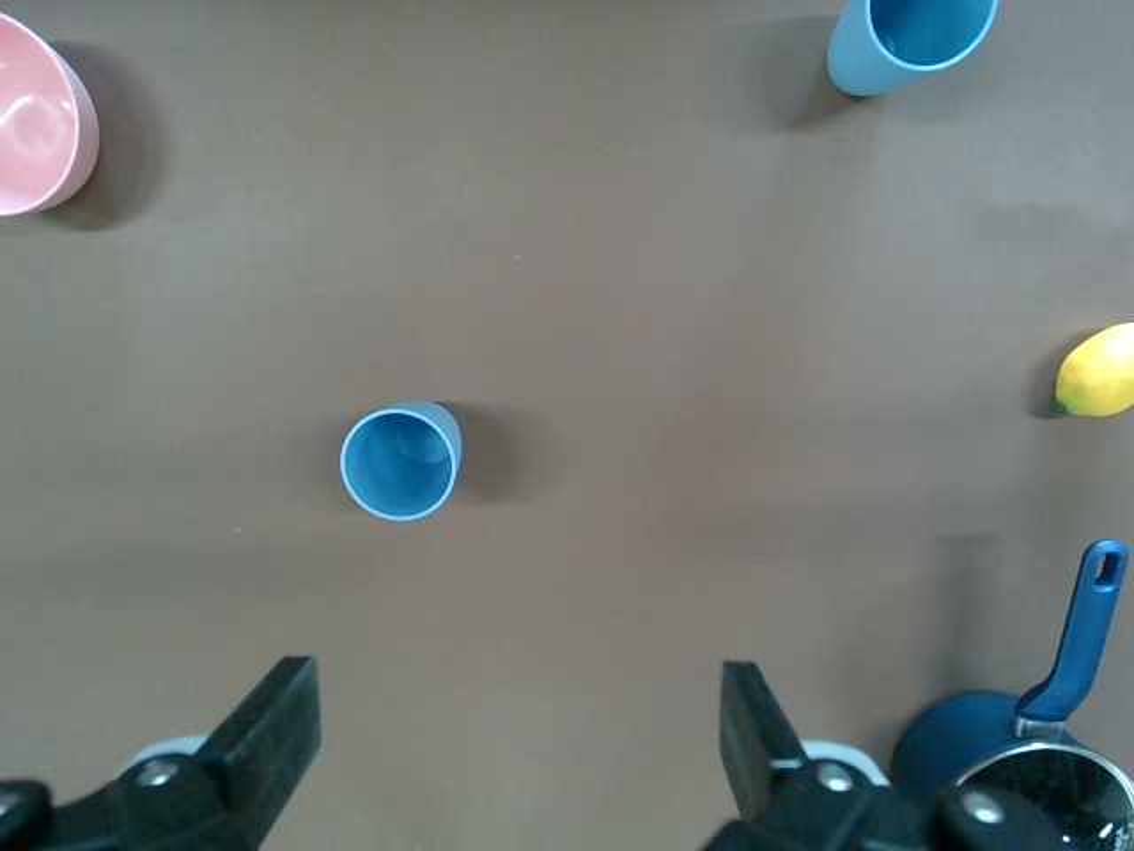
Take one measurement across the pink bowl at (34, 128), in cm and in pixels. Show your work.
Real size ≈ 10.5 cm
Edge pixels: (50, 46), (50, 206)
Apparent size = 206 - 46 = 160 px
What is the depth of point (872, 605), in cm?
59.3
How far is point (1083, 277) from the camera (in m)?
0.536
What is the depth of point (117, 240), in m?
0.542
